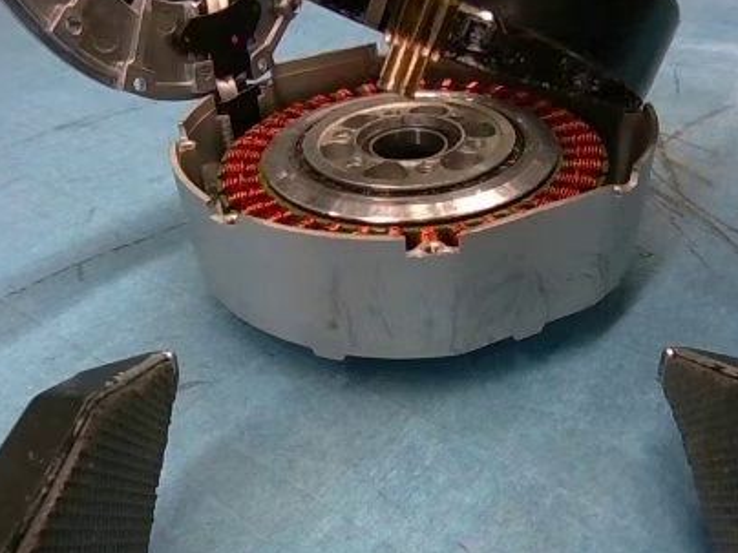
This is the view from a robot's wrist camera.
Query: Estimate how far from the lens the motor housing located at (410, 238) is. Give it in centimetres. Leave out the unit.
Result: 11.8
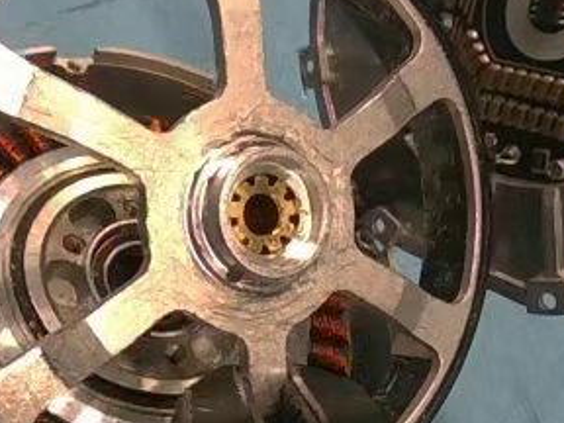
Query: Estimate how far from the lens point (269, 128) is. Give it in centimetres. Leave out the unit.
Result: 10.0
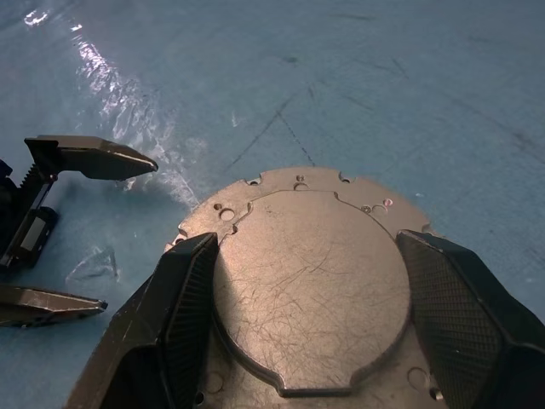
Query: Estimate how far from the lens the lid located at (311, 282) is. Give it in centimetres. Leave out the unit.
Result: 9.2
